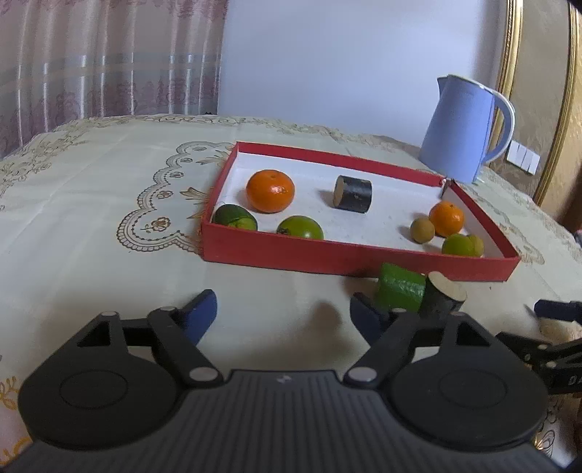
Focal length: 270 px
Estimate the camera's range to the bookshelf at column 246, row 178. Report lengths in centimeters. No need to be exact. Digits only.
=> No bookshelf in this image
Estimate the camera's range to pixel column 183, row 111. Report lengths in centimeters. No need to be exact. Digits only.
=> 110
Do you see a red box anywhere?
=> Yes
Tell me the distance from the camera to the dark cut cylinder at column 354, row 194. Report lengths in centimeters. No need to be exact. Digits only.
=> 27
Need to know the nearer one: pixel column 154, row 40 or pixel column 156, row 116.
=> pixel column 156, row 116
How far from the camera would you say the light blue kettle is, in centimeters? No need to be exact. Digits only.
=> 46
